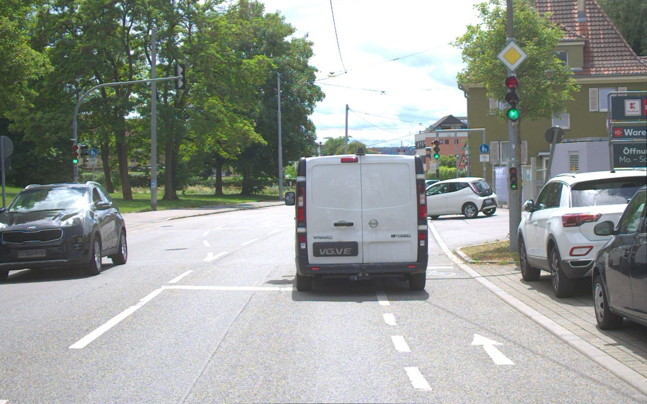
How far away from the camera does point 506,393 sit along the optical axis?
8477 mm

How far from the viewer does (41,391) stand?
27.3 feet

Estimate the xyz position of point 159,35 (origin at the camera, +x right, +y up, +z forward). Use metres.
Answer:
(-10.04, 10.05, 71.73)

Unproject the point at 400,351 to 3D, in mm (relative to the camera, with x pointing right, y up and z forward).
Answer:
(722, -1405, 10605)

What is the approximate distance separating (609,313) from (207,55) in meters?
61.5

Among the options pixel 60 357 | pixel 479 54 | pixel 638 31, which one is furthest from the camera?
pixel 638 31

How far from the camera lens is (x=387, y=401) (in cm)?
813

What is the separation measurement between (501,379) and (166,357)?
2985mm

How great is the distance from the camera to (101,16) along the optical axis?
73.0 metres

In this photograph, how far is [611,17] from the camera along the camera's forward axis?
215 feet

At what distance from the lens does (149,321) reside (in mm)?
12760

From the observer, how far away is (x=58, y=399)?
8.15 metres

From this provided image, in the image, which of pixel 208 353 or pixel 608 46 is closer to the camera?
pixel 208 353

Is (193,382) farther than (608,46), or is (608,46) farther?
(608,46)

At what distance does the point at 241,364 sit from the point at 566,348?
3183mm

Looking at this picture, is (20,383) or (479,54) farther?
(479,54)

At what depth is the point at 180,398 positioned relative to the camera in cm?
819

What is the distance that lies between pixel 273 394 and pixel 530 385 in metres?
1.96

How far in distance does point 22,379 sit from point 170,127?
2530 inches

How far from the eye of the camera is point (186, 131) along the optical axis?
7352cm

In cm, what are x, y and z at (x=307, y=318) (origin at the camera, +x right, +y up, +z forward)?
(-16, -137, 1319)

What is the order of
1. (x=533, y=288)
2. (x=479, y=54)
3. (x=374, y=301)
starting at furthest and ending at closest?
(x=479, y=54) → (x=533, y=288) → (x=374, y=301)

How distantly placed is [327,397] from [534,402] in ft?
4.81
